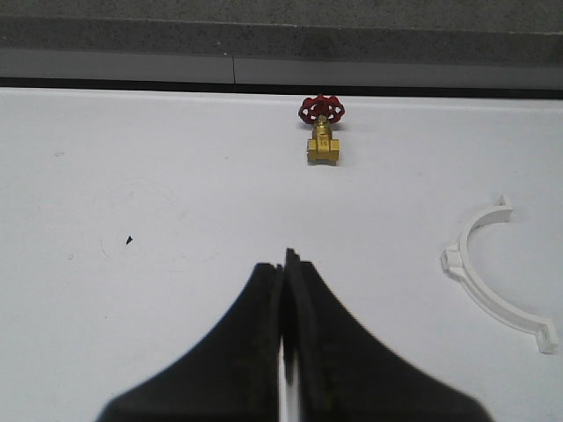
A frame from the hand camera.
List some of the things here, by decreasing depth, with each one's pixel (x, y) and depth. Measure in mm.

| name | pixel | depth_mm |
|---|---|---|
| brass valve with red handle | [321, 111] | 492 |
| white curved plastic part | [456, 261] | 381 |

